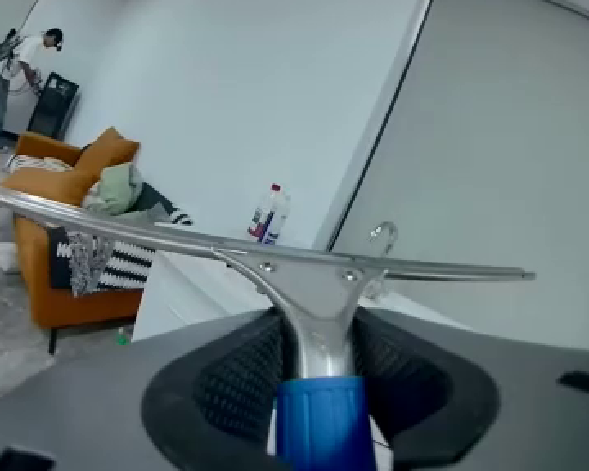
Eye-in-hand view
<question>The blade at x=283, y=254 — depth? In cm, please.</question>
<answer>It's 12.8 cm away.</answer>
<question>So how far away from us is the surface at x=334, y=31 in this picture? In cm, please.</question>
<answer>About 92.2 cm from the camera.</answer>
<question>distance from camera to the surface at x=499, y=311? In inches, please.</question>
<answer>Around 31.9 in.</answer>
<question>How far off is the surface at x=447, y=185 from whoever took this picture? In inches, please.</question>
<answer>35.3 in or so.</answer>
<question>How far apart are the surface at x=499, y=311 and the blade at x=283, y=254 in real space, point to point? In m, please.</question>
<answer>The distance is about 1.112 m.</answer>
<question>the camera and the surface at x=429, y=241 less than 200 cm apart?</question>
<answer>yes</answer>
